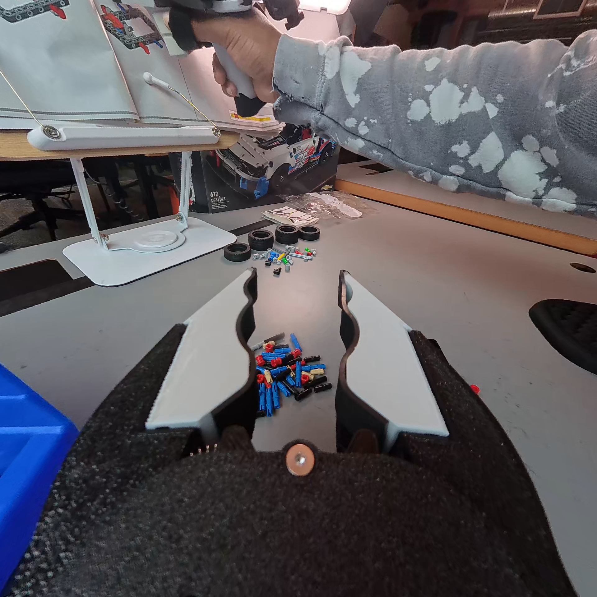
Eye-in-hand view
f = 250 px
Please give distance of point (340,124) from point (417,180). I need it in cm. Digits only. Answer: 67.6
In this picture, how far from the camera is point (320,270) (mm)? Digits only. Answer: 391
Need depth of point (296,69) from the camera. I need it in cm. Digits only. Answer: 26.9
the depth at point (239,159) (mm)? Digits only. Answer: 534
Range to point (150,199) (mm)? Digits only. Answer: 1820
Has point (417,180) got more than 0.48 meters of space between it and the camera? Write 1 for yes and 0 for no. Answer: 1
